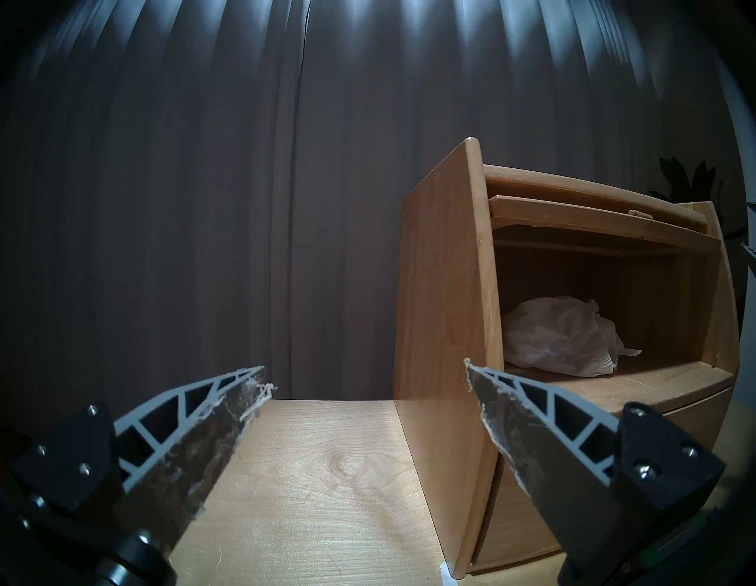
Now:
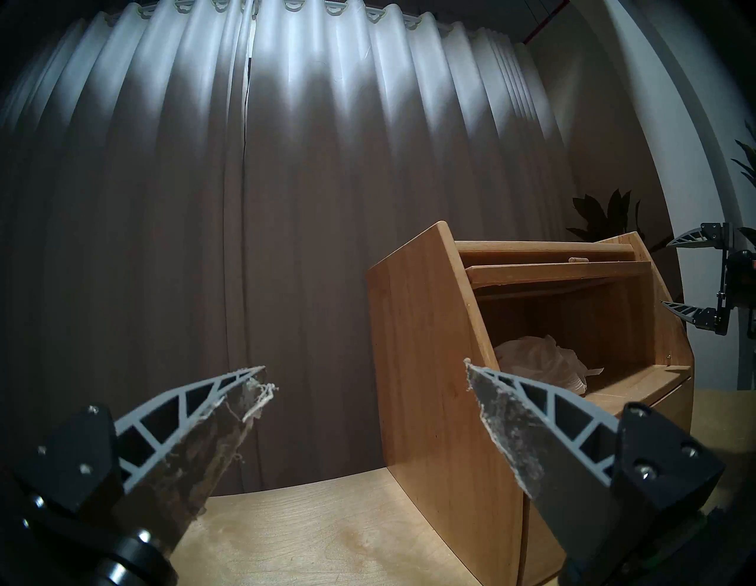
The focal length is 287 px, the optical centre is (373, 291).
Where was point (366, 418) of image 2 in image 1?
[394, 351]
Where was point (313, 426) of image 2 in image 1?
[343, 349]
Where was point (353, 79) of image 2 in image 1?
out of view
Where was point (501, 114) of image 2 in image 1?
[592, 50]
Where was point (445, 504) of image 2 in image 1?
[427, 451]
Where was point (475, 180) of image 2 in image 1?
[555, 116]
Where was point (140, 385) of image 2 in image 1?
[188, 292]
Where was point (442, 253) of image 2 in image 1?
[465, 177]
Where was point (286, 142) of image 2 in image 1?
[346, 56]
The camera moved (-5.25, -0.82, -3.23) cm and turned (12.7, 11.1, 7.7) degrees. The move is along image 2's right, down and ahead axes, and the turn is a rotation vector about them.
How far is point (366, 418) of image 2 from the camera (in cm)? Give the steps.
In image 1: (394, 351)
Lens distortion: small
With the camera's turn undone = (394, 351) rotated by (-12.7, -11.1, -7.7) degrees = (351, 422)
Parallax in x = 351 - 366 = -15 px
Pixels from centre = 351 - 373 = -22 px
Depth = (focal length * move right - pixels from centre * move ahead) / parallax = (287 * (-5.25) - (-22) * (-3.23)) / (-15) = (-1506.75 - 71.06) / (-15) = -1577.81 / (-15) = 105.2 cm
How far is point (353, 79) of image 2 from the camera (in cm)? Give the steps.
In image 1: out of view, so can't triangulate
Depth by eye ~ 131.9 cm
